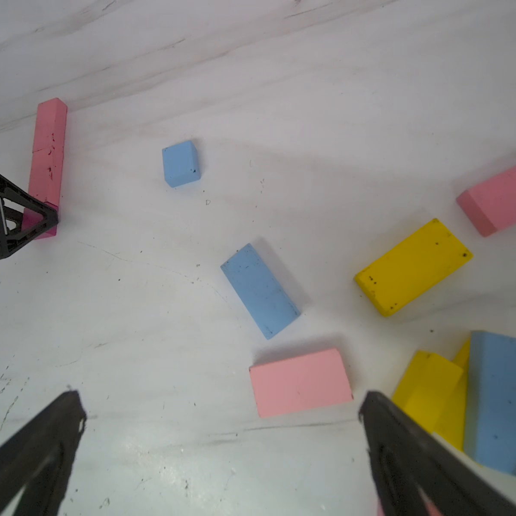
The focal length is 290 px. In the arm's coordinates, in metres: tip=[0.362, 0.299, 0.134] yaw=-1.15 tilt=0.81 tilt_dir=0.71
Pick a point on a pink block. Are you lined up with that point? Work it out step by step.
Pink block: at (300, 382)
Spot straight below the gripper: (266, 379)
Gap right in the image ~ 0.022 m
Gap up in the image ~ -0.001 m
Image right, in the arm's axes = (cos(yaw), sin(yaw)) = (cos(-1.15), sin(-1.15)) = (0.408, -0.913)
Image up, in the arm's axes = (-sin(yaw), cos(yaw)) = (0.913, 0.408)
Move = gap right * image right + gap up * image up = 0.022 * (0.408, -0.913) + (-0.001) * (0.913, 0.408) = (0.008, -0.020) m
Target = tip + move = (0.362, 0.299) + (0.008, -0.020) = (0.370, 0.279) m
Length of the move = sqrt(0.008**2 + (-0.020)**2) = 0.022 m
Lined up (within 0.02 m)? 0.022 >= 0.02, so no
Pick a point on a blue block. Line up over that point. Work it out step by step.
Blue block: at (510, 402)
Spot straight below the gripper: (266, 379)
Gap right in the image ~ 0.122 m
Gap up in the image ~ -0.004 m
Image right, in the arm's axes = (cos(yaw), sin(yaw)) = (cos(-1.15), sin(-1.15)) = (0.408, -0.913)
Image up, in the arm's axes = (-sin(yaw), cos(yaw)) = (0.913, 0.408)
Move = gap right * image right + gap up * image up = 0.122 * (0.408, -0.913) + (-0.004) * (0.913, 0.408) = (0.046, -0.113) m
Target = tip + move = (0.362, 0.299) + (0.046, -0.113) = (0.408, 0.186) m
Length of the move = sqrt(0.046**2 + (-0.113)**2) = 0.122 m
Lined up already (within 0.02 m)? 0.122 >= 0.02, so no
